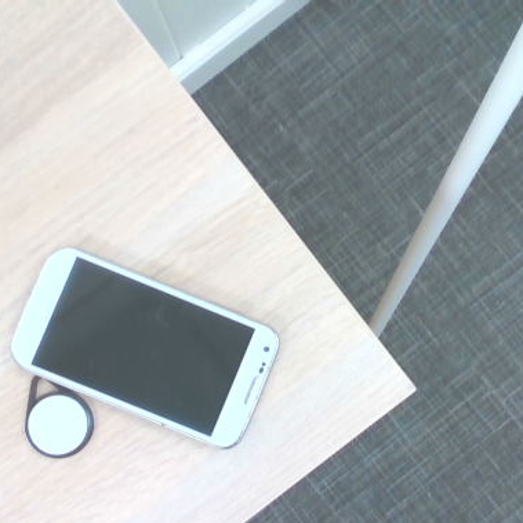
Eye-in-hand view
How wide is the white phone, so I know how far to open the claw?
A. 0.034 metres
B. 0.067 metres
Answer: B. 0.067 metres
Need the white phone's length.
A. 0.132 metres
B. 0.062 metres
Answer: A. 0.132 metres
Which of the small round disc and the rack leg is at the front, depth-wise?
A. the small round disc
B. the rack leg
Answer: A. the small round disc
